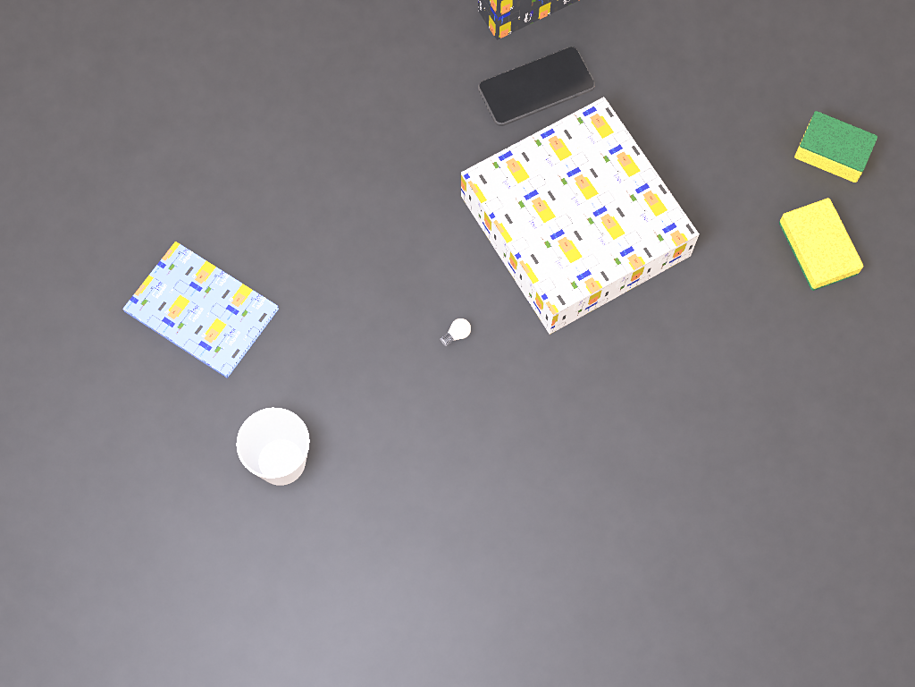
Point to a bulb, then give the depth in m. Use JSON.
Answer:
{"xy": [457, 331], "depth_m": 1.961}

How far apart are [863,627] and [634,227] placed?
588mm

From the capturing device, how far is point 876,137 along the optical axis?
204.0cm

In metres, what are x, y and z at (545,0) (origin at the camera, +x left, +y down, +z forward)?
(-0.125, -0.489, 2.104)

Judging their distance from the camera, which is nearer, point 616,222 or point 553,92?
point 616,222

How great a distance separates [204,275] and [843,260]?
864 millimetres

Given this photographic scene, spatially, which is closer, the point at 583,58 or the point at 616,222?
the point at 616,222

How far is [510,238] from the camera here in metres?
1.948

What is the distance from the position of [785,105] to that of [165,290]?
90.9 cm

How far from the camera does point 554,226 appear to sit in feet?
6.410

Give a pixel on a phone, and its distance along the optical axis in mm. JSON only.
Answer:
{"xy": [536, 86], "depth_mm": 2100}

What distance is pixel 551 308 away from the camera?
191.6cm

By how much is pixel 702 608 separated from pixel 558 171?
0.603 meters

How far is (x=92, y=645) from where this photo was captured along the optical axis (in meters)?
1.847

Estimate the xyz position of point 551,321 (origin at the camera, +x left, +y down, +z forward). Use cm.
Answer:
(-12.4, -2.9, 193.8)

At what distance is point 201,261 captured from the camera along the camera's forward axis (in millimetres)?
2007

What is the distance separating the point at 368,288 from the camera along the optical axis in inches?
79.00

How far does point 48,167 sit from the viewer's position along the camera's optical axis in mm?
2065
